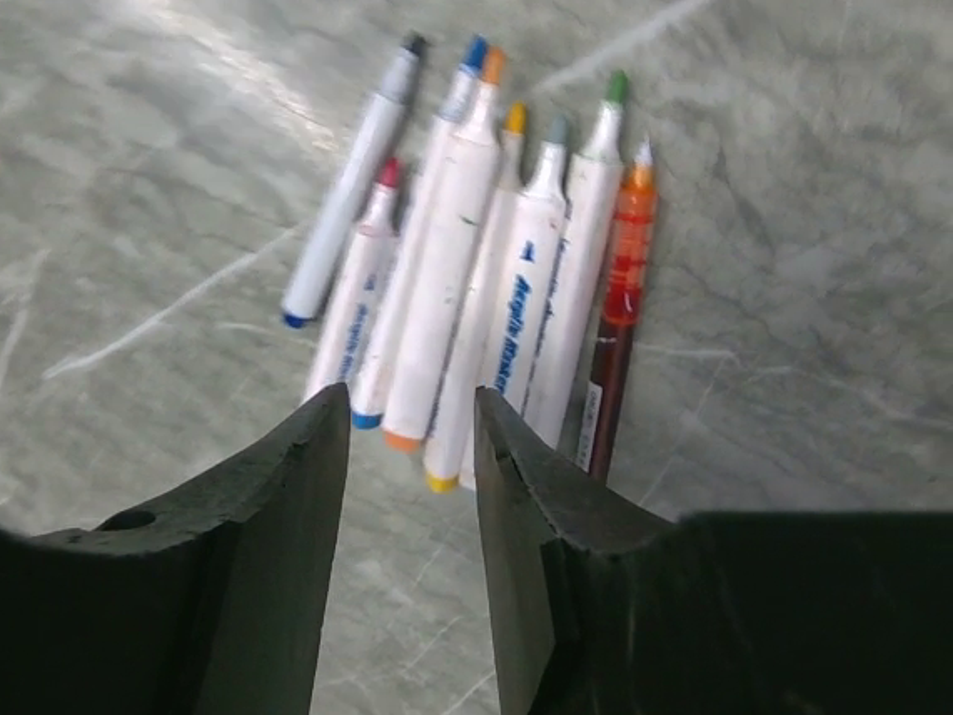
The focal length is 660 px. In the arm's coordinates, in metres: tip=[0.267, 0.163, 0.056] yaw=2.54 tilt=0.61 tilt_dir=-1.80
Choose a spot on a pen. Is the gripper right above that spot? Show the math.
Pen: at (473, 156)
Spot straight below the gripper: (441, 353)
Offset right in the image ≈ 0.008 m
Offset up in the image ≈ 0.053 m
Image right, in the arm's axes = (cos(yaw), sin(yaw)) = (cos(2.54), sin(2.54)) = (-0.824, 0.566)
Image up, in the arm's axes = (-sin(yaw), cos(yaw)) = (-0.566, -0.824)
Move = offset right × image right + offset up × image up = 0.008 × (-0.824, 0.566) + 0.053 × (-0.566, -0.824) = (-0.037, -0.039) m
Goal = tip + move = (0.267, 0.163) + (-0.037, -0.039) = (0.230, 0.124) m
Distance to move = √((-0.037)² + (-0.039)²) = 0.054 m
Lined up (within 0.02 m)? 0.054 ≥ 0.02, so no
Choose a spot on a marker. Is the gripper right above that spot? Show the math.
Marker: at (388, 107)
Spot straight below the gripper: (441, 353)
Offset right in the image ≈ -0.016 m
Offset up in the image ≈ 0.064 m
Image right, in the arm's axes = (cos(yaw), sin(yaw)) = (cos(2.54), sin(2.54)) = (-0.824, 0.566)
Image up, in the arm's axes = (-sin(yaw), cos(yaw)) = (-0.566, -0.824)
Move = offset right × image right + offset up × image up = -0.016 × (-0.824, 0.566) + 0.064 × (-0.566, -0.824) = (-0.023, -0.062) m
Goal = tip + move = (0.267, 0.163) + (-0.023, -0.062) = (0.244, 0.101) m
Distance to move = √((-0.023)² + (-0.062)²) = 0.066 m
Lined up (within 0.02 m)? 0.066 ≥ 0.02, so no
